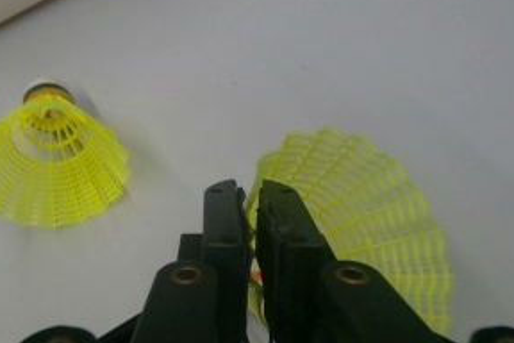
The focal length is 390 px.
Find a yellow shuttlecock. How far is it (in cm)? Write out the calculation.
Pixel: (49, 172)
Edges: (2, 120), (95, 213)
Span in pixels = √((95 - 2)² + (213 - 120)²) = 132 px
Physical span ≈ 5.9 cm
Depth = focal length · physical span / span in pixels = 390 · 5.9 / 132 = 17.4 cm
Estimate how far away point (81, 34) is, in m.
0.256
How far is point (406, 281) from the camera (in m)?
0.143
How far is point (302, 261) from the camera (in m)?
0.078
